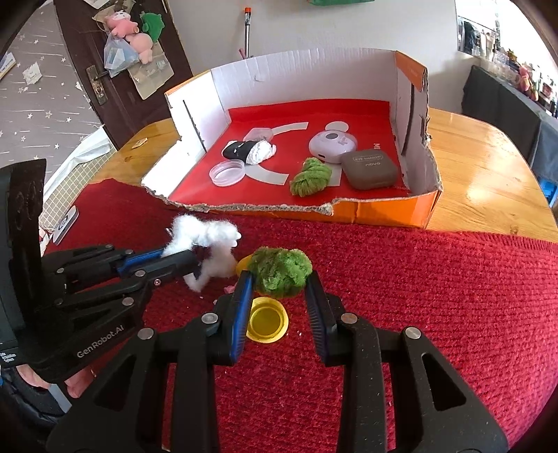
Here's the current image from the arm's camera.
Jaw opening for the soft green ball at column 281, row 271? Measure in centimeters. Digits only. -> 3.2
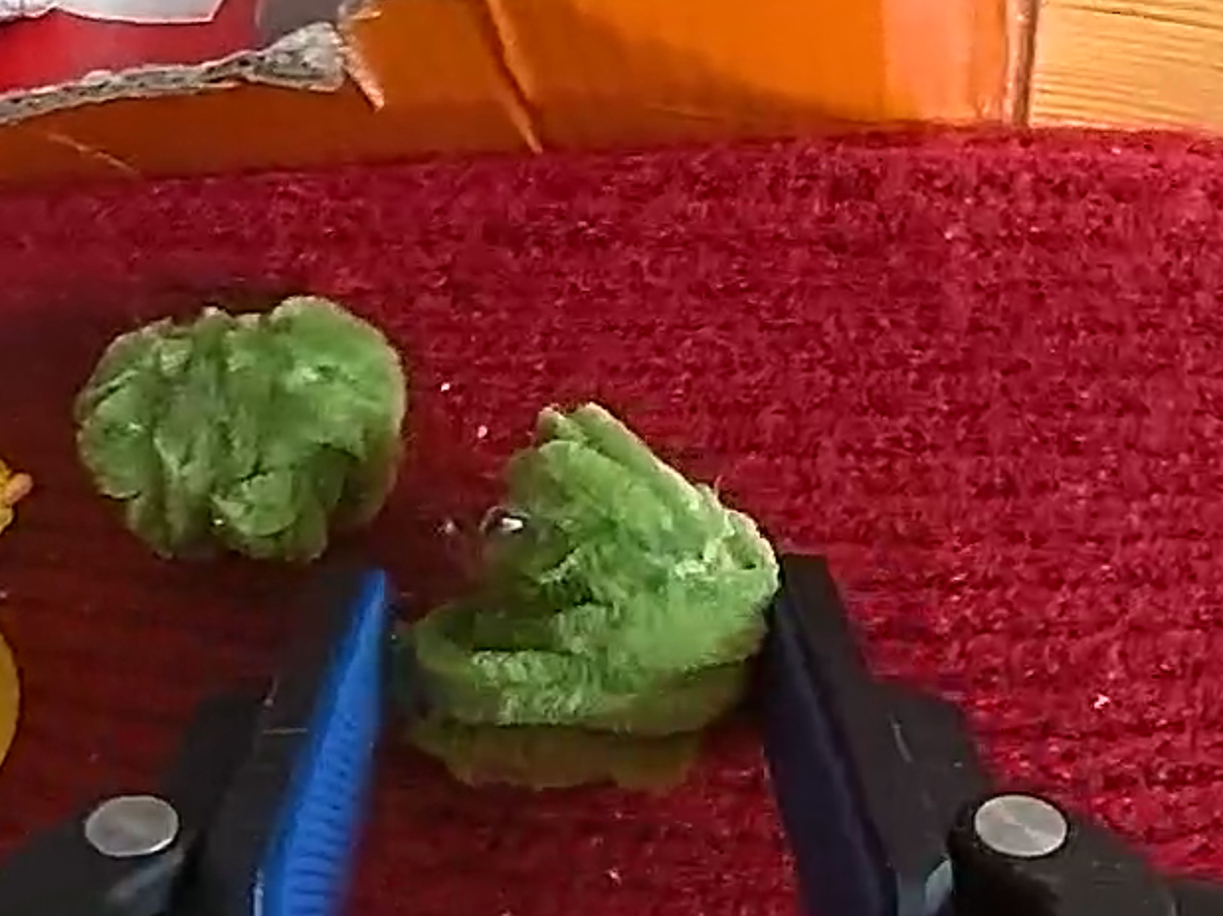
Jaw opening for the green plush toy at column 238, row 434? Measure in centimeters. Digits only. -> 2.6
